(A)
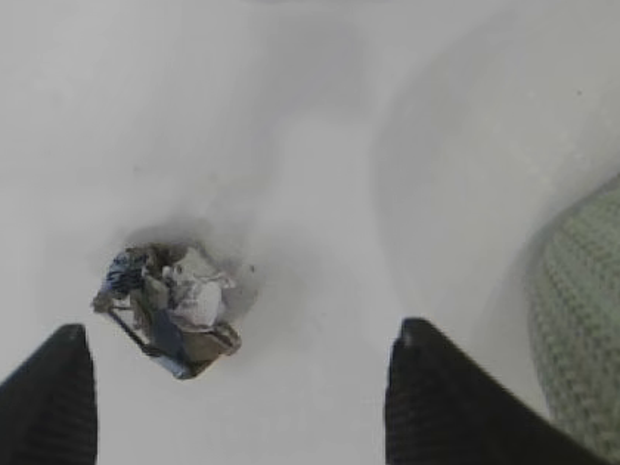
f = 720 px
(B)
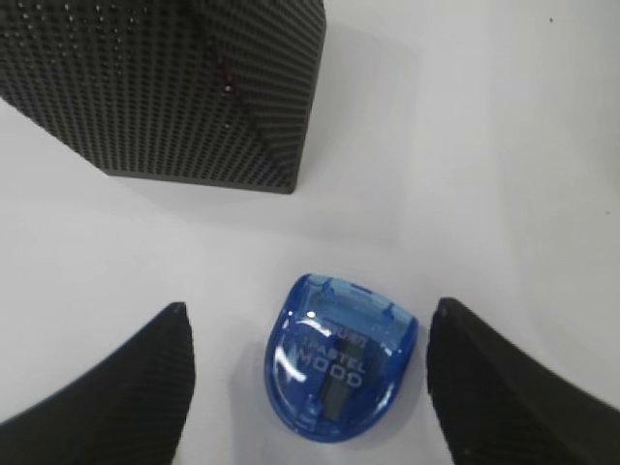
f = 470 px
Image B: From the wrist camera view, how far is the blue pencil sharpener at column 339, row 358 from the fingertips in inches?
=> 0.6 inches
